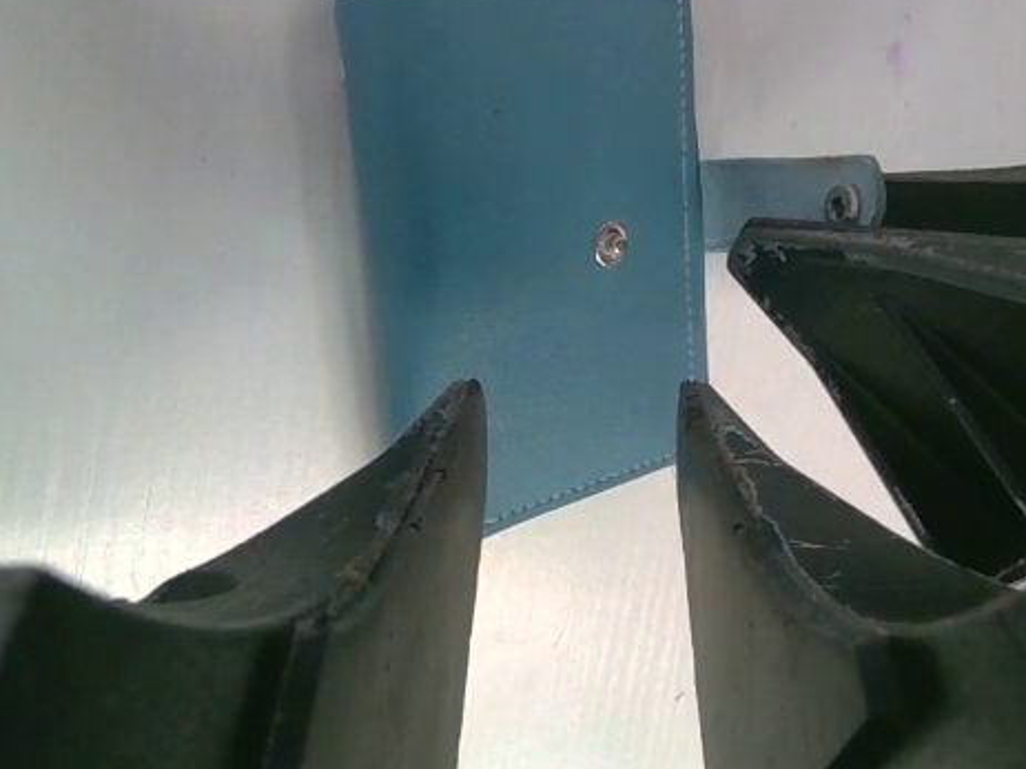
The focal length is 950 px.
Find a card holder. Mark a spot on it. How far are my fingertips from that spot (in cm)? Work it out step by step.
Where the fingertips would meet: pixel (579, 408), depth ≈ 14.9 cm
Card holder: pixel (521, 224), depth ≈ 18.2 cm
Ahead = object depth − fingertip depth = 18.2 − 14.9 = 3.3 cm
Right of the fingertips ≈ -1.1 cm
Down from the fingertips ≈ -3.1 cm
Total distance = √(ahead² + right² + down²) = √(3.3² + (-1.1)² + (-3.1)²) = 4.7 cm
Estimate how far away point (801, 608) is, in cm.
6.6
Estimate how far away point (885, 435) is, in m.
0.181
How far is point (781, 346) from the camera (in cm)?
24.9
